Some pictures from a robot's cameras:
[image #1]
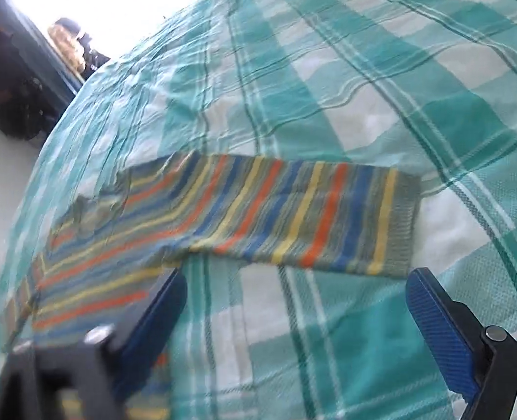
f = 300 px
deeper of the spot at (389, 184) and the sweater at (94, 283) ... the sweater at (94, 283)
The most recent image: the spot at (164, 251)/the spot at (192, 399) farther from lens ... the spot at (164, 251)
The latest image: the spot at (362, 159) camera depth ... 29.7 centimeters
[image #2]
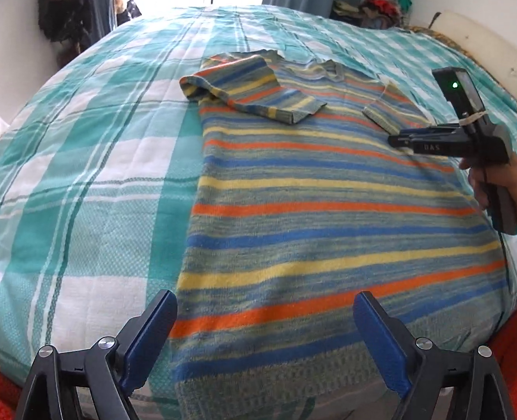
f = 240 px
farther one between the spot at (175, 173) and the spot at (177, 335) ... the spot at (175, 173)
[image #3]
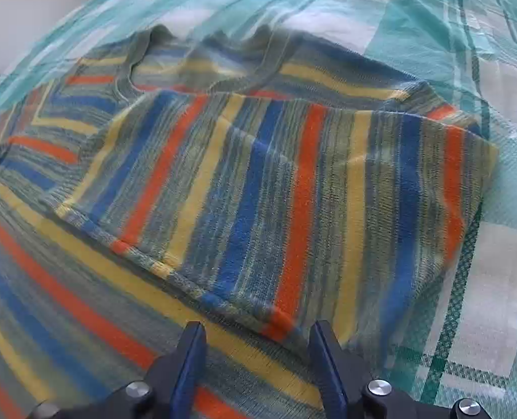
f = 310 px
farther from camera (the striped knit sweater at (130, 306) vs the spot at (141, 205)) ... the spot at (141, 205)
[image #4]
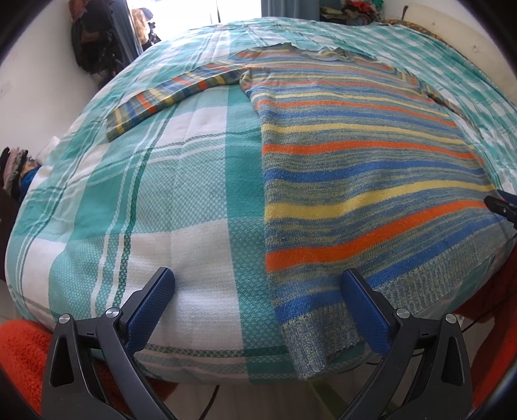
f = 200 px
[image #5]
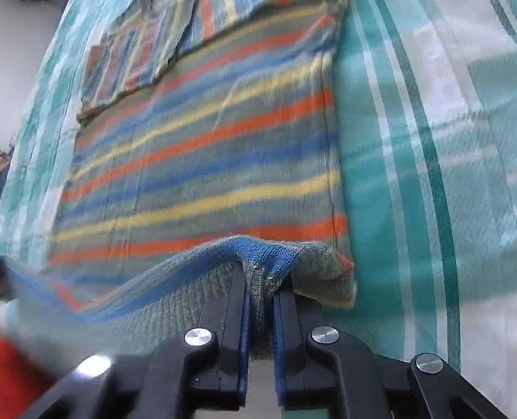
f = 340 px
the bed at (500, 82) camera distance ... 13.7 centimeters
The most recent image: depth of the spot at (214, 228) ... 21.6 centimeters
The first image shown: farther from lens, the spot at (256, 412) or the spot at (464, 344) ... the spot at (256, 412)
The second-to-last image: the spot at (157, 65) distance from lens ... 40.0 centimeters
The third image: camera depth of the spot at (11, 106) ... 33.4 centimeters
